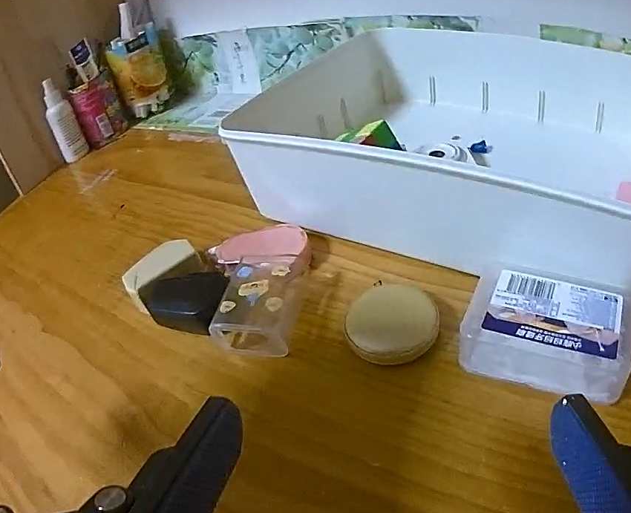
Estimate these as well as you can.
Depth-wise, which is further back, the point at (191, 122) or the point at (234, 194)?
The point at (191, 122).

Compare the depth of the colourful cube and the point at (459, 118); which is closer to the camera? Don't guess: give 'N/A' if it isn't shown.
Looks like the colourful cube.

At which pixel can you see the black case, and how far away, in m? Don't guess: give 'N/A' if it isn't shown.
(183, 301), 0.292 m

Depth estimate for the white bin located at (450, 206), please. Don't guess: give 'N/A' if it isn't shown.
About 0.245 m from the camera.

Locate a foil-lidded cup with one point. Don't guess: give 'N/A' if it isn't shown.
N/A

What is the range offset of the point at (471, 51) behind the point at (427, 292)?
My estimate is 0.122 m.

